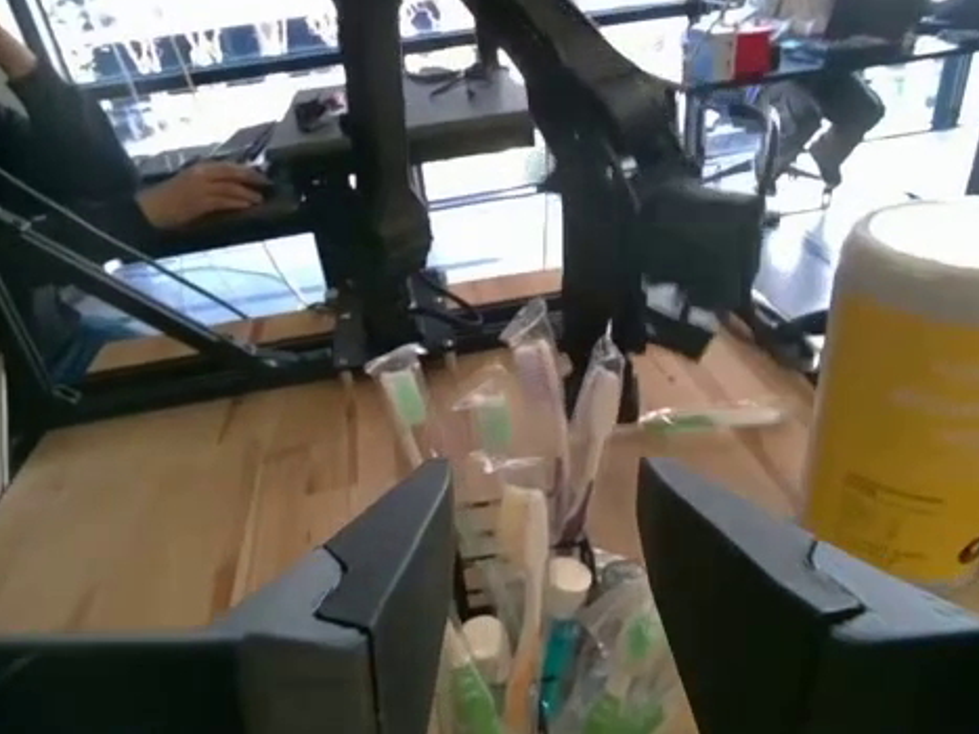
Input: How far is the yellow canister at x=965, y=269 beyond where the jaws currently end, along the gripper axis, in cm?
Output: I'd say 20.7 centimetres.
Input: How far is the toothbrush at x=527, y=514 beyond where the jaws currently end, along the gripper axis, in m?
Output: 0.114 metres in the pointing direction.
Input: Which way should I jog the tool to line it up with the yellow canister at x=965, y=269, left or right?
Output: Right, I think.
